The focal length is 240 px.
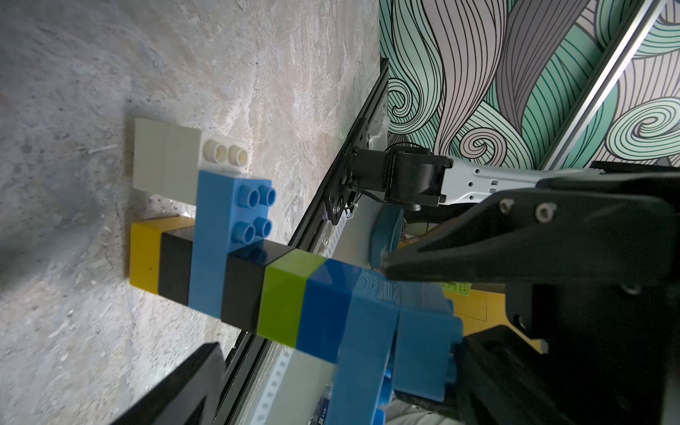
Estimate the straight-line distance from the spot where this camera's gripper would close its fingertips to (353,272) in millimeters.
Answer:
30

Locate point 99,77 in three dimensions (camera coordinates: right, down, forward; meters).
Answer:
(-0.100, -0.055, 0.101)

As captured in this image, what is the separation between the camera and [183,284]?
11.5 cm

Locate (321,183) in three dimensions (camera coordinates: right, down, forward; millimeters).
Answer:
(-19, -42, 325)

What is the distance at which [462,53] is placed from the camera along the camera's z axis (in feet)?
1.66

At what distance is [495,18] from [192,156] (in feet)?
1.97

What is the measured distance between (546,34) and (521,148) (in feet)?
0.77

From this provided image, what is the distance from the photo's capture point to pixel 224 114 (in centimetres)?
16.2

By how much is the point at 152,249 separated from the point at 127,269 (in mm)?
21

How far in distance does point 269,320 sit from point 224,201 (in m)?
0.05

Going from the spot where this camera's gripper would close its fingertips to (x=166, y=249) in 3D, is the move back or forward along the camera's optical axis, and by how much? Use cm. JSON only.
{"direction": "forward", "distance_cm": 2.1}

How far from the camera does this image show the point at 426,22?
1.604 ft

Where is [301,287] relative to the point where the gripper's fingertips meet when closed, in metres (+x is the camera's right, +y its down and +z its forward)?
(-0.014, -0.023, 0.002)

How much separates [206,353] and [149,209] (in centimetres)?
8.5

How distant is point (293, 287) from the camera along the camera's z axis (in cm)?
9.9

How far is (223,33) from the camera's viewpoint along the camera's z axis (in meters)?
0.15

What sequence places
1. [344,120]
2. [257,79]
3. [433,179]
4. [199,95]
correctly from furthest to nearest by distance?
[344,120], [433,179], [257,79], [199,95]

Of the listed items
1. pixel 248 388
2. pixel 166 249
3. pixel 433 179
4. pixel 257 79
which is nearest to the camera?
pixel 166 249

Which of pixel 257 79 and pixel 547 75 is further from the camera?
pixel 547 75

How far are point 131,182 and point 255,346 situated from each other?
0.19 meters

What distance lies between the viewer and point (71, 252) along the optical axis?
102 mm

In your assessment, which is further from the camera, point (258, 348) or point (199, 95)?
point (258, 348)

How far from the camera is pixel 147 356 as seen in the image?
141mm

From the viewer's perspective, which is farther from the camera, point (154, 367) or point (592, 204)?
point (154, 367)

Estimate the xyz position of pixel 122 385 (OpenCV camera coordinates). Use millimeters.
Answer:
(-118, 87, 130)

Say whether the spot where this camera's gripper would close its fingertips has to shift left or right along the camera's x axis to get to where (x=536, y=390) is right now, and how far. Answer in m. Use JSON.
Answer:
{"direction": "right", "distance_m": 0.076}

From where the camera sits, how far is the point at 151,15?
11.4cm
